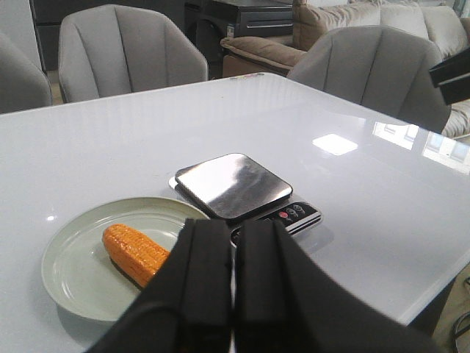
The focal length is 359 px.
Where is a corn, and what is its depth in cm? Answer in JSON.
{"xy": [133, 254], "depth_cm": 38.6}
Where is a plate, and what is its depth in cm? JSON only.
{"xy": [74, 276], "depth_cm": 39.8}
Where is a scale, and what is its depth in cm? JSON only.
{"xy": [233, 186], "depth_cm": 52.6}
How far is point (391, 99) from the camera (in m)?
1.107
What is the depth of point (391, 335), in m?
0.061
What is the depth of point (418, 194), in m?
0.614
